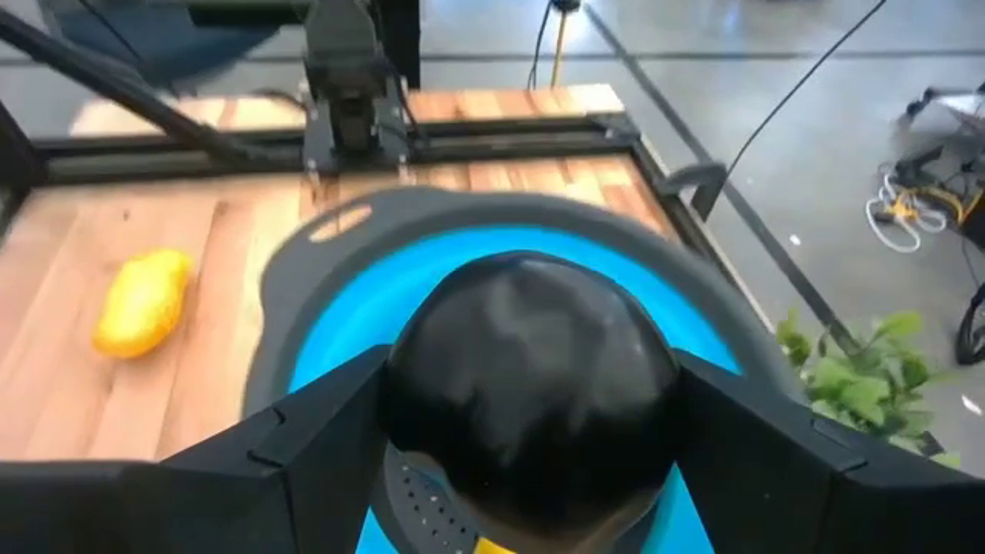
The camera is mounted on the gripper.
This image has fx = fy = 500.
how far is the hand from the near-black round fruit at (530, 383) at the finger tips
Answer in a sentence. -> The straight-line distance between the gripper tips and the near-black round fruit at (530, 383) is 2.9 centimetres.
